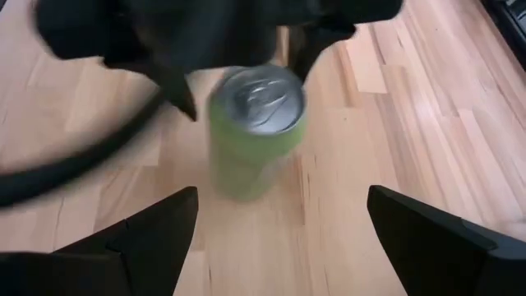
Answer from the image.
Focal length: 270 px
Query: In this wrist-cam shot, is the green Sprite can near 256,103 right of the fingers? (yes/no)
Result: No.
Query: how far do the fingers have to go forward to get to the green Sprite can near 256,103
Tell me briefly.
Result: Approximately 6.1 cm.
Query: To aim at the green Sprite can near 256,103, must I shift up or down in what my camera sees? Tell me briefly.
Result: Up, in the camera frame.
